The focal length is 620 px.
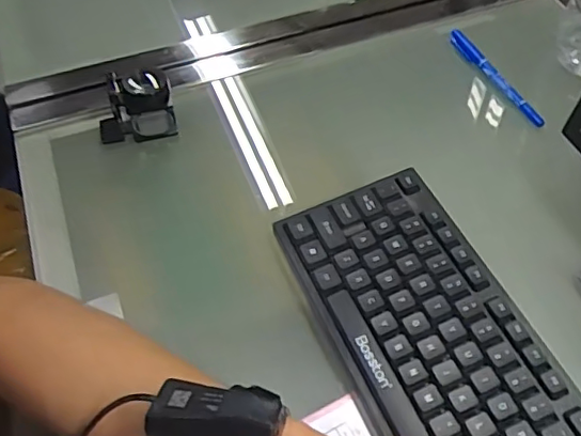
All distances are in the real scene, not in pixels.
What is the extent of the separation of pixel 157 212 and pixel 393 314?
0.277m

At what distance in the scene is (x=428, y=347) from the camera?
1.342ft

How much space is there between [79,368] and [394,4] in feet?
1.624

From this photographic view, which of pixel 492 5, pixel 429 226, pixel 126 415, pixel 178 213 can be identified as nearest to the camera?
pixel 126 415

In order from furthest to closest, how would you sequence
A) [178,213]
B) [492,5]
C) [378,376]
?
[492,5] → [178,213] → [378,376]

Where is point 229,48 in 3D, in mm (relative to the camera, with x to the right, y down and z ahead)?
(-62, -172, 625)

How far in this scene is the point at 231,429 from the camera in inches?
12.25

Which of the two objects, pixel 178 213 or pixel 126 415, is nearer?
pixel 126 415

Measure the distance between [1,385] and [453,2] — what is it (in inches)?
22.54

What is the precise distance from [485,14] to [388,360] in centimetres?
41.9

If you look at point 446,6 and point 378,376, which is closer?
point 378,376

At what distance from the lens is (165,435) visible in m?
0.320

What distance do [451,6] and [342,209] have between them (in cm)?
32.7

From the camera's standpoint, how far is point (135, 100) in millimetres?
528

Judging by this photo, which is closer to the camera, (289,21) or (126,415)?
(126,415)

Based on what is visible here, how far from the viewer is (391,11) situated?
2.166 ft

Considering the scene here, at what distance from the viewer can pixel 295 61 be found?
610 millimetres

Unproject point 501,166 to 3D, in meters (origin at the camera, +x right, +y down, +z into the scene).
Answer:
(0.239, -0.059, 0.697)

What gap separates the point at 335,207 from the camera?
18.92 inches

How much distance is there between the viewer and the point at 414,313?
42.3 cm

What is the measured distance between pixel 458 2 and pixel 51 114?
0.440 metres

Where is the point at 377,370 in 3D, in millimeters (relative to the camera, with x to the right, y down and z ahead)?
(57, 100, 403)

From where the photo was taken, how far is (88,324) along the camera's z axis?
39.4 centimetres
